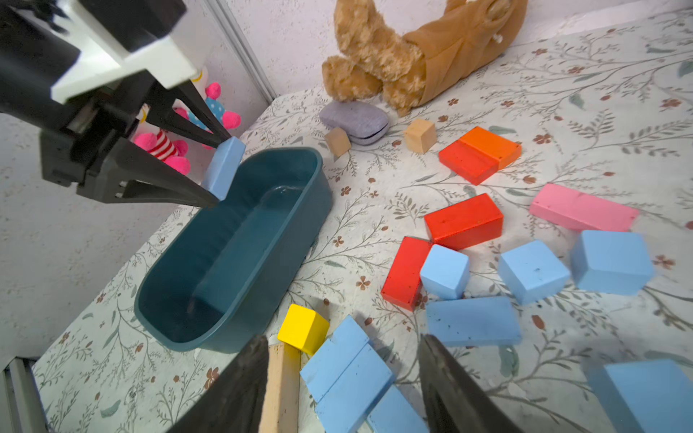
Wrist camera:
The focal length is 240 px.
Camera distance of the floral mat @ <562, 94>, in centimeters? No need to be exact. 30 cm.
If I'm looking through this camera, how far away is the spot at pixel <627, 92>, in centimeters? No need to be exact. 27 cm.
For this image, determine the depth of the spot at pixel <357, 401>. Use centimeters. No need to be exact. 18 cm.
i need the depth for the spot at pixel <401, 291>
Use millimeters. 210 mm.
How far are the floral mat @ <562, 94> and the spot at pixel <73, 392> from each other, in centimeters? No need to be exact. 71 cm.
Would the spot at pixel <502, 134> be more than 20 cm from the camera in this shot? Yes.
